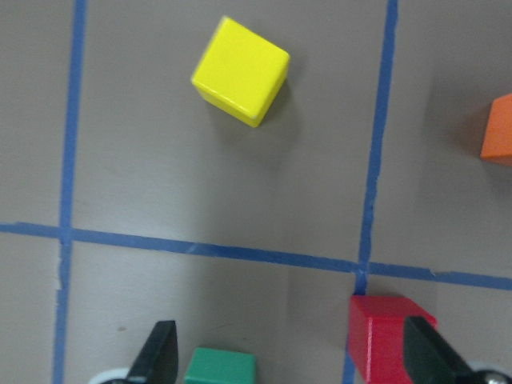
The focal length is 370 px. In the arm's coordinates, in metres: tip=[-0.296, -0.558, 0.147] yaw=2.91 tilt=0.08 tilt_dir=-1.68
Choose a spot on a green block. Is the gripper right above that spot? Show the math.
Green block: pixel (212, 366)
Spot straight below the gripper: (274, 257)
Error right in the image ≈ -0.050 m
Error up in the image ≈ -0.080 m
Image right, in the arm's axes = (cos(yaw), sin(yaw)) = (cos(2.91), sin(2.91)) = (-0.973, 0.230)
Image up, in the arm's axes = (-sin(yaw), cos(yaw)) = (-0.230, -0.973)
Move = error right × image right + error up × image up = -0.050 × (-0.973, 0.230) + (-0.080) × (-0.230, -0.973) = (0.067, 0.066) m
Target = tip + move = (-0.296, -0.558) + (0.067, 0.066) = (-0.229, -0.492) m
Length of the move = √(0.067² + 0.066²) = 0.094 m
Lined up (within 0.02 m)? 0.094 ≥ 0.02, so no
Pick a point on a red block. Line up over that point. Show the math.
Red block: pixel (378, 316)
Spot straight below the gripper: (274, 257)
Error right in the image ≈ 0.073 m
Error up in the image ≈ -0.035 m
Image right, in the arm's axes = (cos(yaw), sin(yaw)) = (cos(2.91), sin(2.91)) = (-0.973, 0.230)
Image up, in the arm's axes = (-sin(yaw), cos(yaw)) = (-0.230, -0.973)
Move = error right × image right + error up × image up = 0.073 × (-0.973, 0.230) + (-0.035) × (-0.230, -0.973) = (-0.063, 0.051) m
Target = tip + move = (-0.296, -0.558) + (-0.063, 0.051) = (-0.359, -0.507) m
Length of the move = √((-0.063)² + 0.051²) = 0.081 m
Lined up before moving (within 0.02 m)? 0.081 ≥ 0.02, so no
